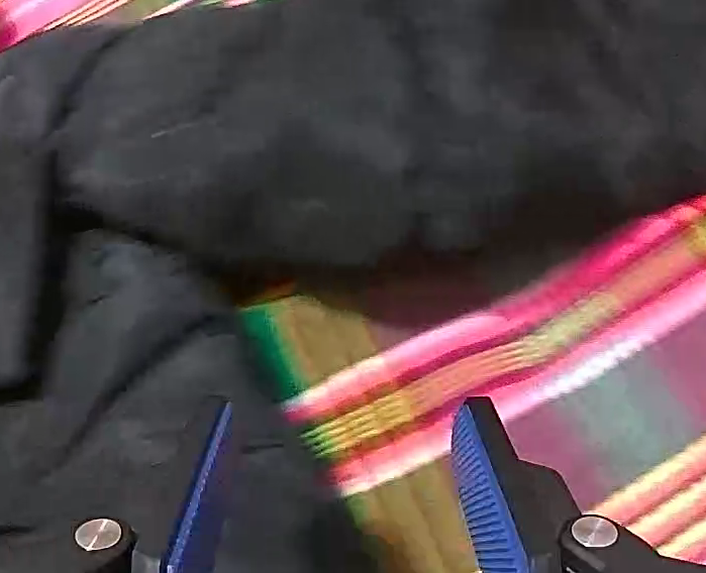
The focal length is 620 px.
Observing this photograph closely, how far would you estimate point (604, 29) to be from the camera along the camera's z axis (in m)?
0.201

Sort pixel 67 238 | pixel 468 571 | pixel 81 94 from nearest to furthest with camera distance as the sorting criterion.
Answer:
pixel 468 571, pixel 67 238, pixel 81 94

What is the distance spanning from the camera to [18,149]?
0.220 metres

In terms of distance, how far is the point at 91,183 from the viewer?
21.0 cm

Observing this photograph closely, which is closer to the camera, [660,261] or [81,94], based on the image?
[660,261]

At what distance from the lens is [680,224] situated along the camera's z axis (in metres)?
0.189

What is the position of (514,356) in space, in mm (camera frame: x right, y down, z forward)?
(50, 22, 187)

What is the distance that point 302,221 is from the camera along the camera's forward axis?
7.32 inches

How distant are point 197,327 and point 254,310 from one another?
32 millimetres

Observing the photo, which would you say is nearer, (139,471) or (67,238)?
(139,471)

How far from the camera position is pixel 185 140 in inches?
8.01

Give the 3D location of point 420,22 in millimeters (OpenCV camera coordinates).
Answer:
(22, -86, 189)

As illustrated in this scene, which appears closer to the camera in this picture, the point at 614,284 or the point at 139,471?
the point at 139,471

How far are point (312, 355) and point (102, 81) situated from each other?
0.163m

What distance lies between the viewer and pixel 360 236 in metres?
0.184

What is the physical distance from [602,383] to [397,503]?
70 mm

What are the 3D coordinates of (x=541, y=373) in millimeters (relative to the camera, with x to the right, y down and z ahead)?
(57, 27, 182)

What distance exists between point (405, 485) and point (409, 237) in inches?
2.89

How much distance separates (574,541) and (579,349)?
11.6 cm

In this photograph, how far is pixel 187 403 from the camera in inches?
6.70

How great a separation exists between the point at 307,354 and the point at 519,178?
0.088m

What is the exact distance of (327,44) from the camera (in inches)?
7.80

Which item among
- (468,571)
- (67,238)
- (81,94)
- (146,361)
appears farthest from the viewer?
(81,94)
